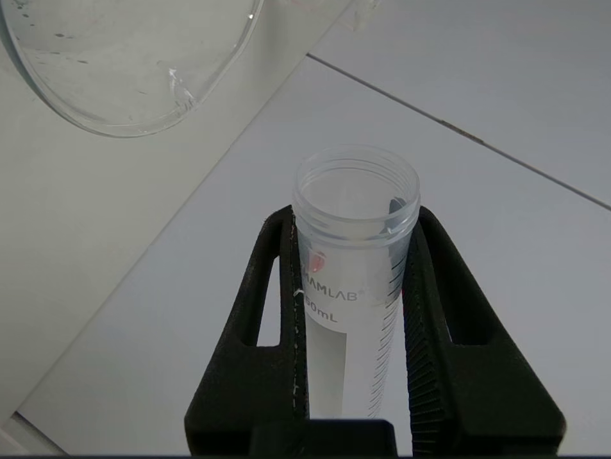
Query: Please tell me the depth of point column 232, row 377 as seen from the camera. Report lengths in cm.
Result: 10.3 cm
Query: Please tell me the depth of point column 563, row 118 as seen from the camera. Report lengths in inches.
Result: 15.4 in
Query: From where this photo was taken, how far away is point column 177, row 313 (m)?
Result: 0.335 m
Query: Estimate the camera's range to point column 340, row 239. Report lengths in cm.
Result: 14.1 cm
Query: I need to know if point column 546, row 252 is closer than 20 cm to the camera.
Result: No
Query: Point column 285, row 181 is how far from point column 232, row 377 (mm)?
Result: 282 mm
